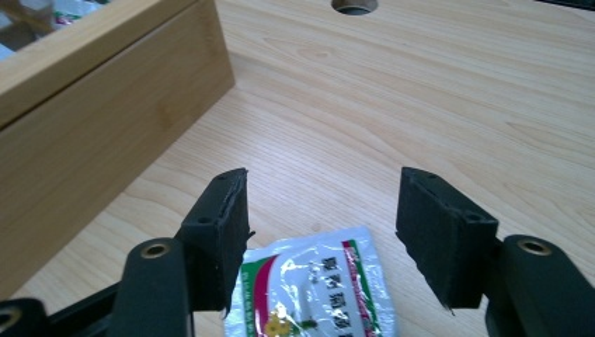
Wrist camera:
What's the camera's distance to the tea sachet at (x=316, y=288) (mm)? Maybe 150 mm.
What's the camera's distance to the spot at (x=54, y=83) (mm)? Maybe 141 mm.
What's the camera's distance to the spot at (x=251, y=318) (mm)? Maybe 146 mm.
What's the camera's distance to the spot at (x=209, y=40) (mm)? Maybe 213 mm.
What's the camera's distance to the spot at (x=272, y=176) (mm)? Maybe 203 mm.
What's the camera's distance to the spot at (x=246, y=309) (mm)? Maybe 149 mm.
For this image, determine the depth of the spot at (x=525, y=63). (in mm) It's 258 mm away.
What is the distance between the camera and the spot at (x=368, y=311) (mm)? The camera is 142 mm from the spot at (x=368, y=311).
